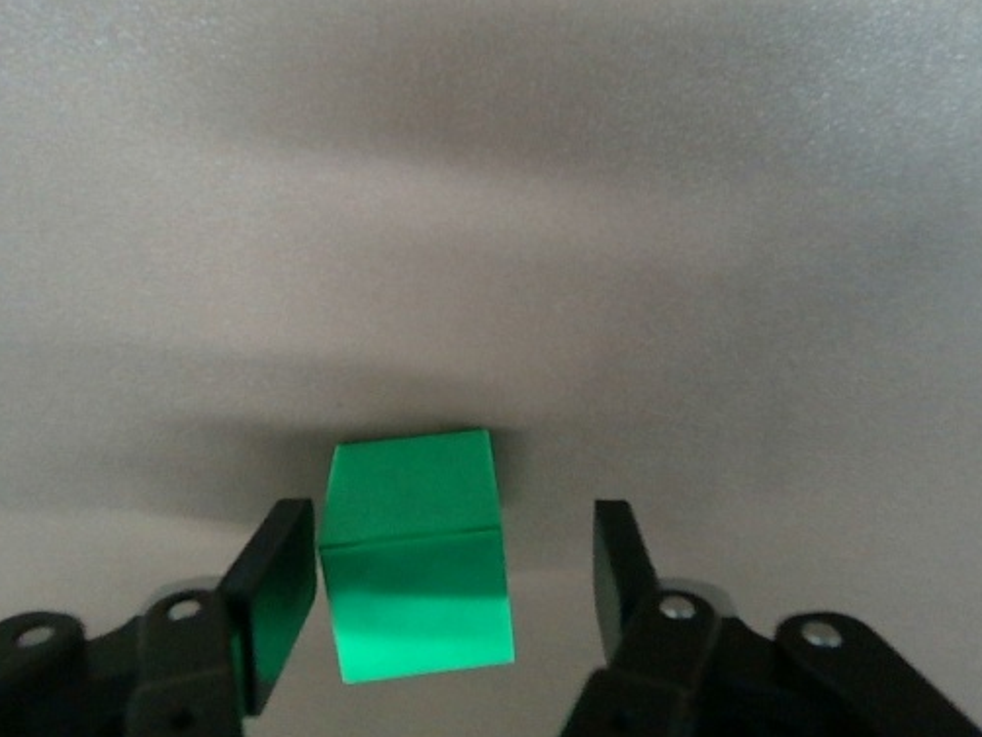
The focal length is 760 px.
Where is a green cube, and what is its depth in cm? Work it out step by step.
Location: (413, 556)
Edges: (398, 439), (427, 673)
Span in the image = √((427 - 398)² + (673 - 439)²) = 236 px
Actual span ≈ 4.6 cm
Depth = focal length · actual span / span in the image = 760 · 4.6 / 236 = 14.8 cm
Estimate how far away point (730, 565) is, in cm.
18.5
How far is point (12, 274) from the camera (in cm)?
14.6
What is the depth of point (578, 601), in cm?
18.5
